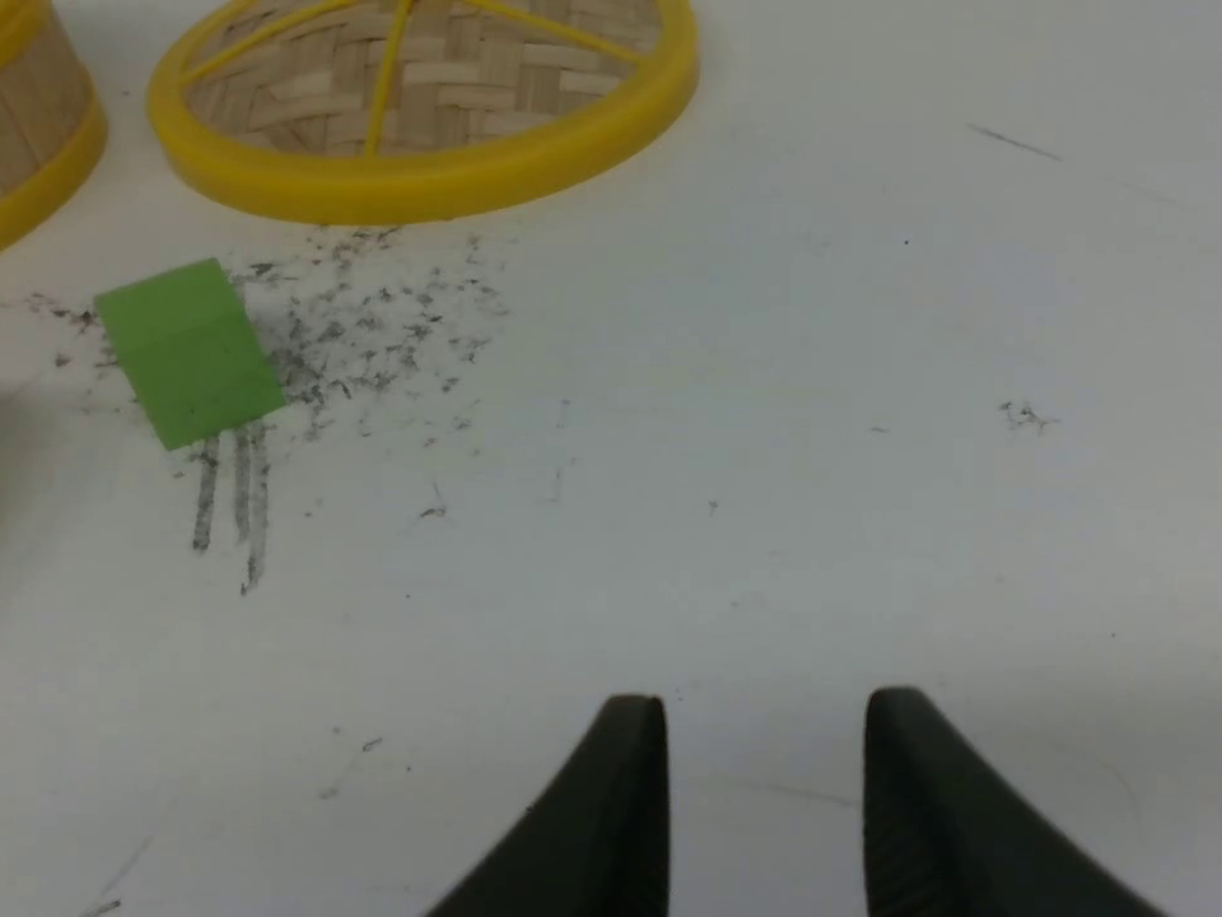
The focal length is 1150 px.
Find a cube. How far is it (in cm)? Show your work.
Pixel: (182, 335)
Opposite edges: (153, 276), (225, 428)
Size in pixels = √((225 − 153)² + (428 − 276)²) = 168 px
Actual size ≈ 4.6 cm
Distance = focal length × actual size / size in pixels = 1150 × 4.6 / 168 = 31.5 cm
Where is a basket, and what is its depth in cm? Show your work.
Pixel: (346, 110)
Opposite edges: (150, 112), (679, 112)
Size in pixels = 679 − 150 = 529 px
Actual size ≈ 20.1 cm
Distance = focal length × actual size / size in pixels = 1150 × 20.1 / 529 = 43.7 cm
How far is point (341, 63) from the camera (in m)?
0.43
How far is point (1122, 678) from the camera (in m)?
0.26
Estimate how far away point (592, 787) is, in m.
0.09
